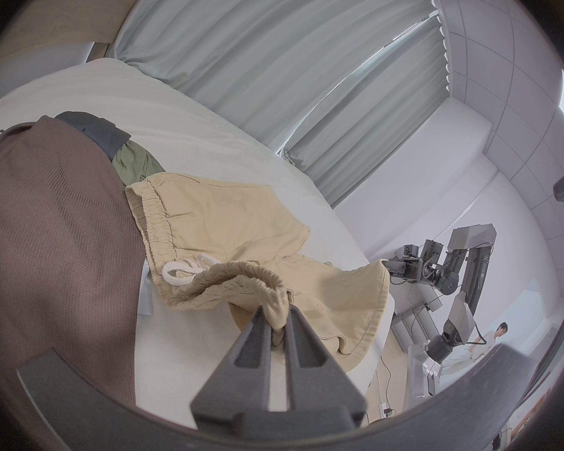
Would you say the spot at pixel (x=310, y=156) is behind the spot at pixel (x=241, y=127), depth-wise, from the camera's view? yep
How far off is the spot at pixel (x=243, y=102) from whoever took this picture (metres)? 0.936
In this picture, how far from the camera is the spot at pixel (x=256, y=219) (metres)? 0.382
